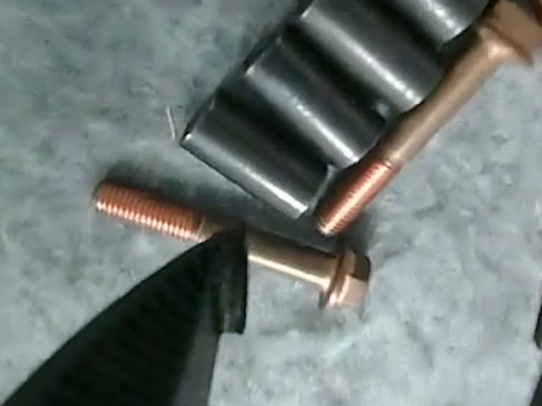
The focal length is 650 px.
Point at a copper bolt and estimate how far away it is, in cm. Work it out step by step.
Location: (508, 36)
Edges: (336, 233), (528, 15)
Size in the image = √((528 − 336)² + (233 − 15)²) = 290 px
True size ≈ 7.3 cm
Depth = focal length × true size / size in the image = 650 × 7.3 / 290 = 16.4 cm
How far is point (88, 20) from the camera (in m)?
0.16
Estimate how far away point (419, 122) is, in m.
0.16
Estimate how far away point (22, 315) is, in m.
0.19
